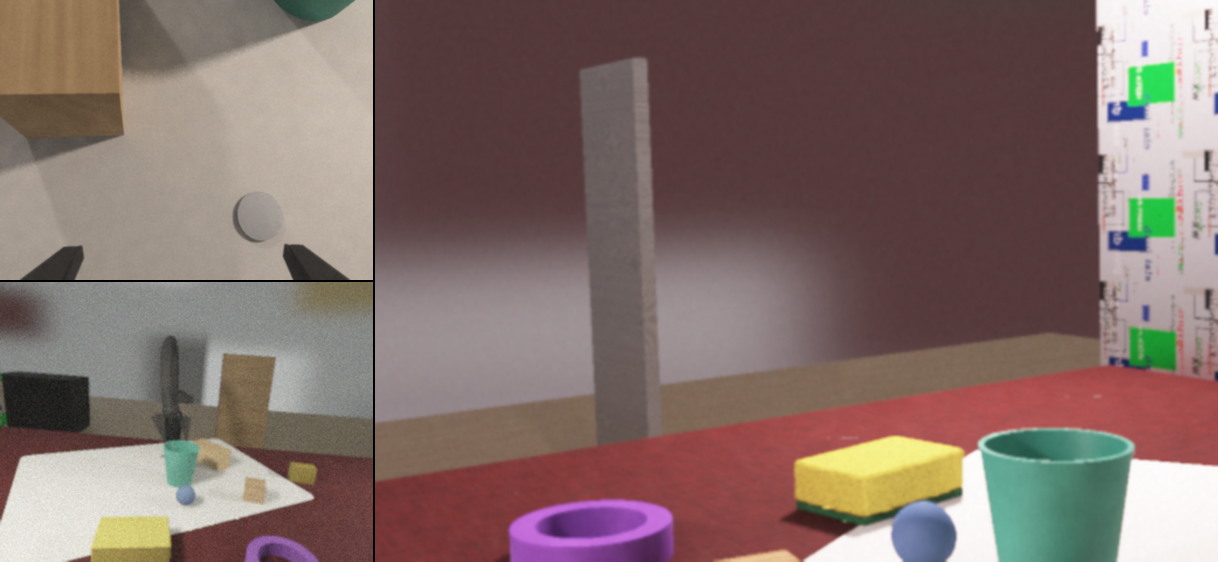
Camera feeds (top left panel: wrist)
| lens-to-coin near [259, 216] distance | 16.2cm. |
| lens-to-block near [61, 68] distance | 11.1cm. |
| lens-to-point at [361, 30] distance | 20.9cm. |
